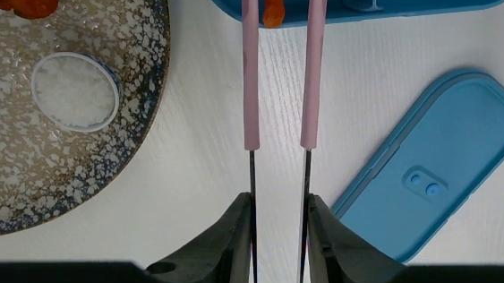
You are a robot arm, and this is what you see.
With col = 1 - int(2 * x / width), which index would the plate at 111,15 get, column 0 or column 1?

column 1

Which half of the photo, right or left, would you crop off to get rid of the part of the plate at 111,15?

left

